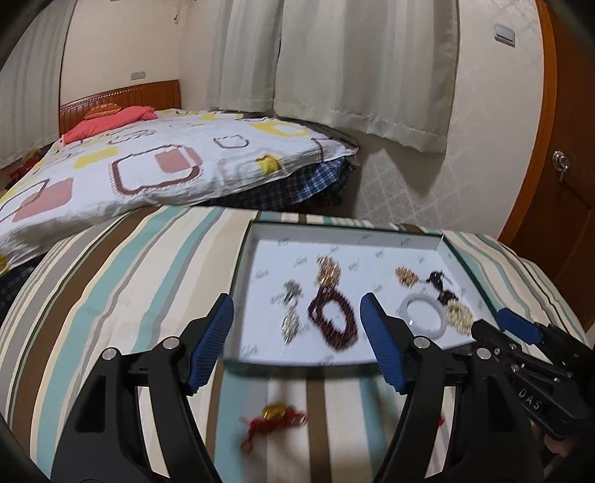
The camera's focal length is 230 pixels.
Point [354, 258] is it farther from camera than point [287, 118]?
no
Point [201, 109]: how much farther than point [402, 350]?
about 1740 mm
Point [201, 109] is how far from point [287, 118]?
about 1294 mm
How far off is point [205, 276] from whoever took this picture?
about 270 mm
Okay, point [377, 56] versus point [388, 393]: which one's closer to the camera?
point [388, 393]
